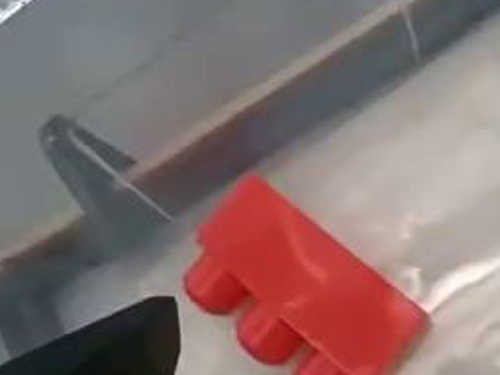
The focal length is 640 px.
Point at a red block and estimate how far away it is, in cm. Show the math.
Location: (328, 305)
Edge pixels: (249, 354), (342, 245)
Apparent size = √((342 − 249)² + (354 − 245)²) = 143 px
True size ≈ 5.7 cm
Distance from the camera = focal length × true size / apparent size = 640 × 5.7 / 143 = 25.5 cm
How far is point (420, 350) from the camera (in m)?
0.267
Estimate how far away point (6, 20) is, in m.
0.163
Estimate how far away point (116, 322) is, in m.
0.095
